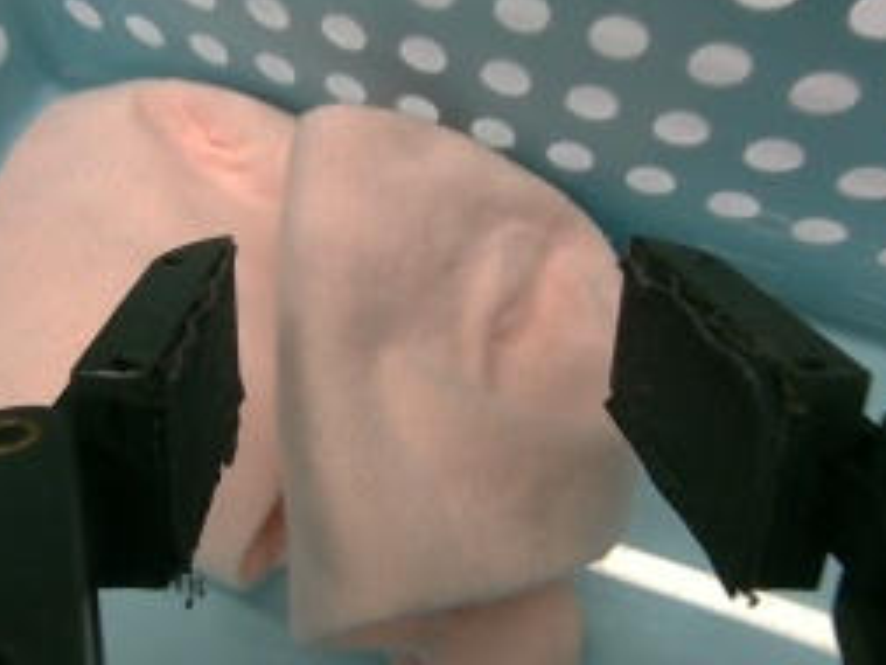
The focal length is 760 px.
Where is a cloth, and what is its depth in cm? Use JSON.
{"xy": [428, 481], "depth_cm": 10.5}
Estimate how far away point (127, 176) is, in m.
0.14
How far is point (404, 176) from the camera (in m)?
0.13
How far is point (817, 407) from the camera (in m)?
0.07
